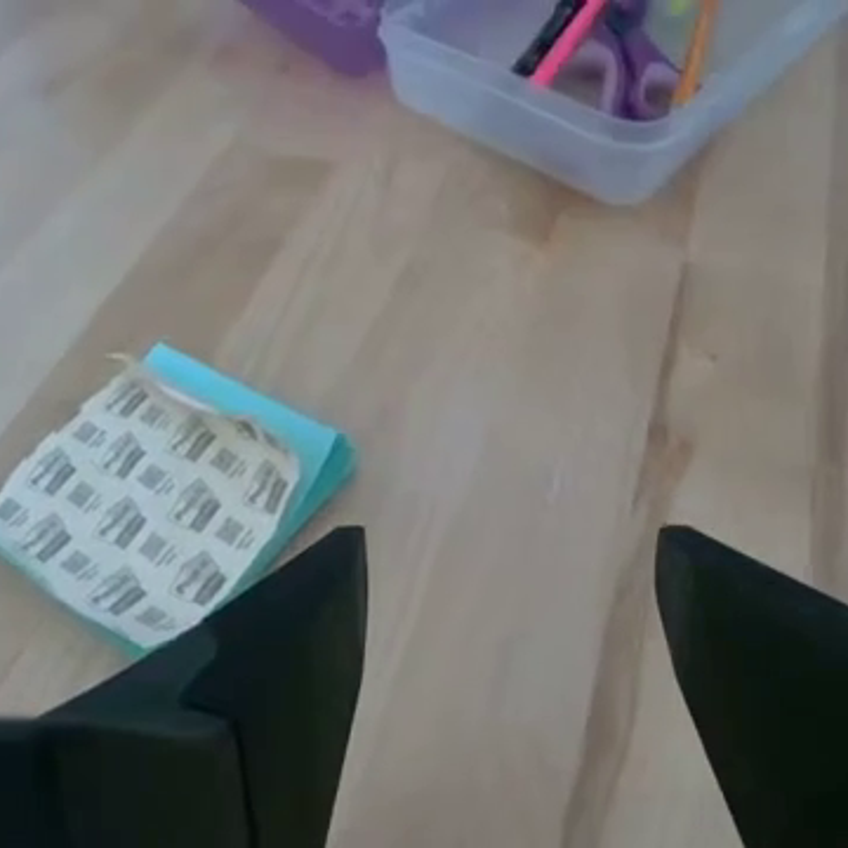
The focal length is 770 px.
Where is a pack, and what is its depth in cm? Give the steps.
Location: (161, 493)
Edge pixels: (58, 599), (260, 394)
Apparent size = sqrt((260 - 58)^2 + (599 - 394)^2) = 288 px
Physical size: about 7.4 cm
Depth = focal length * physical size / apparent size = 770 * 7.4 / 288 = 19.8 cm
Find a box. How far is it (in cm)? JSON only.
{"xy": [606, 85], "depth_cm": 30.6}
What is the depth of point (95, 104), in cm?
33.5
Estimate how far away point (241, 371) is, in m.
0.245
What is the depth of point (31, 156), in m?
0.315
